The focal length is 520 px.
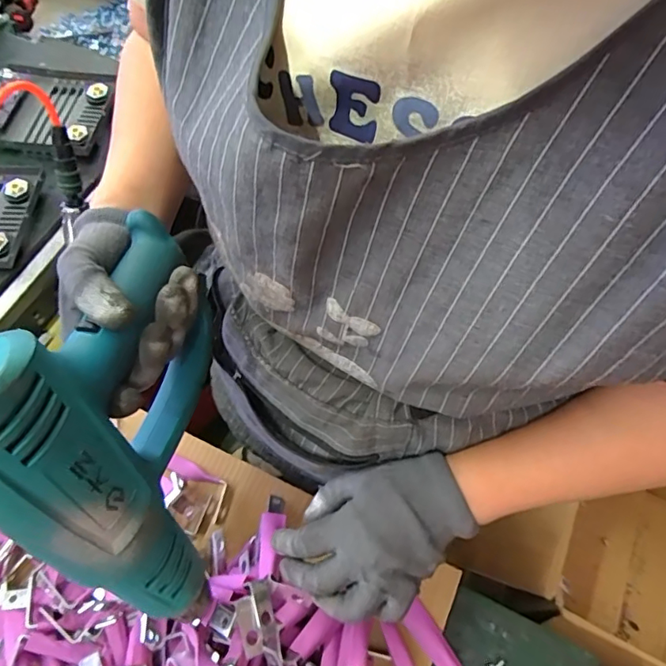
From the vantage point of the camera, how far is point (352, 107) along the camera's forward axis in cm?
21.4

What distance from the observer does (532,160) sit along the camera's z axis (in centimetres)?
18.8

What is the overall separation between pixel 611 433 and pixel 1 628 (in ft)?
1.60

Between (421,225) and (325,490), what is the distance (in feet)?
0.81

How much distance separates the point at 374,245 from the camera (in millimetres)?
235

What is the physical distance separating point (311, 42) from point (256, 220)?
7.3 centimetres

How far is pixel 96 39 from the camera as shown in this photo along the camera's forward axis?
92.6 cm

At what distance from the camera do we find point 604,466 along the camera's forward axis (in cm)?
34.1

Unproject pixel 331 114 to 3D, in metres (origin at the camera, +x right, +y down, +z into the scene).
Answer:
(-0.002, -0.090, 0.220)

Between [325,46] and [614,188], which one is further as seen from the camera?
[325,46]

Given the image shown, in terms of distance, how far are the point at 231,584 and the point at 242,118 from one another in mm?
340

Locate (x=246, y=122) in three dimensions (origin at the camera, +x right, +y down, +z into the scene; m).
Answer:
(-0.035, -0.082, 0.202)

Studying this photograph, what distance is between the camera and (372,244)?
0.771 feet

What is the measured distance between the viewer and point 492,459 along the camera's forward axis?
0.36 m

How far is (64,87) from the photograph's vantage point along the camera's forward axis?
2.395 ft

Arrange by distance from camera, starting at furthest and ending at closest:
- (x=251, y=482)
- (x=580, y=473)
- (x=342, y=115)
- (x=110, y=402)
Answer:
(x=251, y=482) → (x=580, y=473) → (x=110, y=402) → (x=342, y=115)

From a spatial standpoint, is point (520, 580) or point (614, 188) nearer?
point (614, 188)

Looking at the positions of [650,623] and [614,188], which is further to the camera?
[650,623]

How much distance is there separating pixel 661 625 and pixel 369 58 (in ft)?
2.88

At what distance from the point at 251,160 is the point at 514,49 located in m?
0.10

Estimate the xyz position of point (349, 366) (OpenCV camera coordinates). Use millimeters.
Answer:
(8, 21, 306)

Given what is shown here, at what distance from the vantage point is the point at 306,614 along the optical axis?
40.5 centimetres

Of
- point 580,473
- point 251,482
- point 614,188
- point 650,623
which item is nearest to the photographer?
point 614,188
